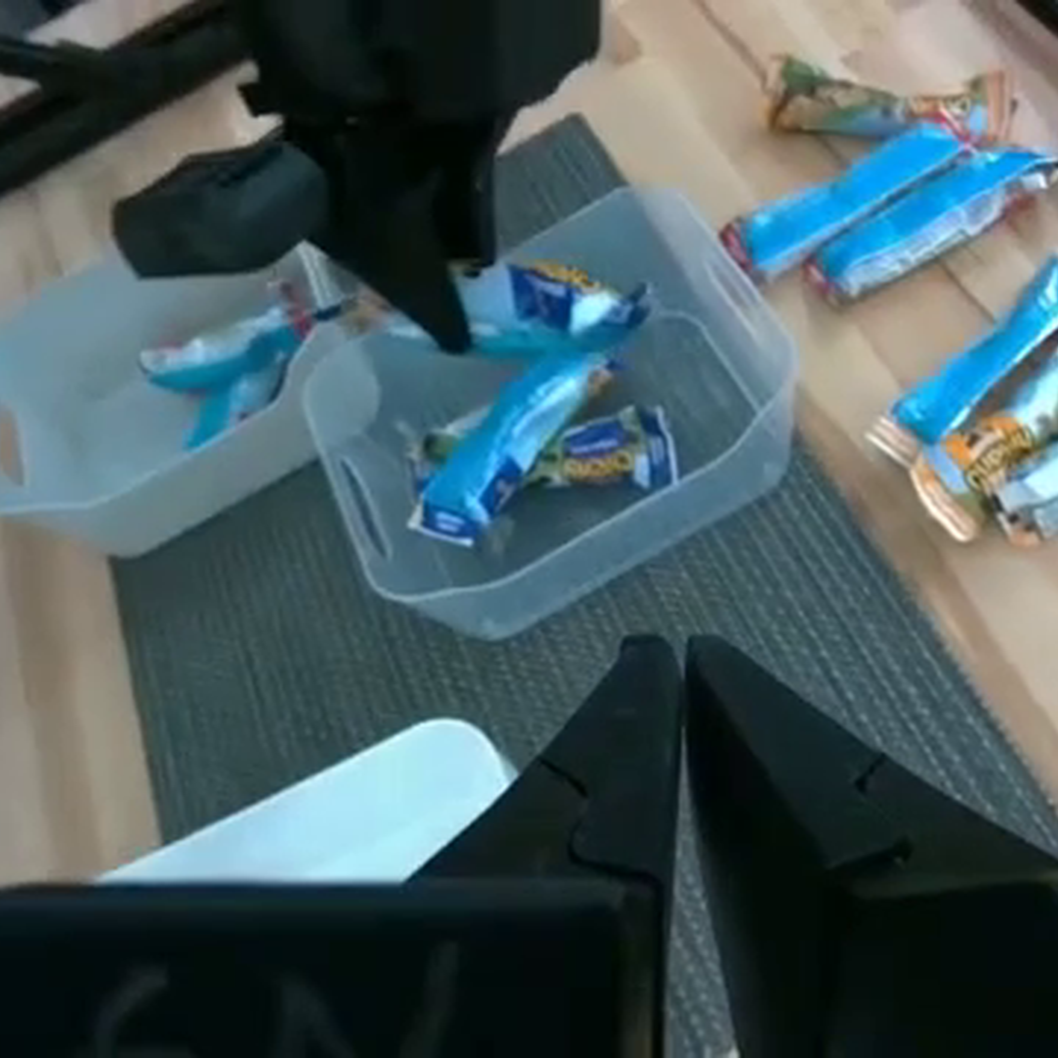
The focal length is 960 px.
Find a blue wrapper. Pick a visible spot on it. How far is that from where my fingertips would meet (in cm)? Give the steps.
Where the fingertips would meet: at (699, 688), depth ≈ 10.9 cm
Blue wrapper: at (947, 210), depth ≈ 45.8 cm
Forward = object depth - fingertip depth = 45.8 - 10.9 = 34.9 cm
Right of the fingertips ≈ 15.4 cm
Down from the fingertips ≈ -17.0 cm
Total distance = sqrt(forward^2 + right^2 + down^2) = sqrt(34.9^2 + 15.4^2 + (-17.0)^2) = 41.8 cm
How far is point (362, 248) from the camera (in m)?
0.314
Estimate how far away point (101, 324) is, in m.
0.544
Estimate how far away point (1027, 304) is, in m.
0.424
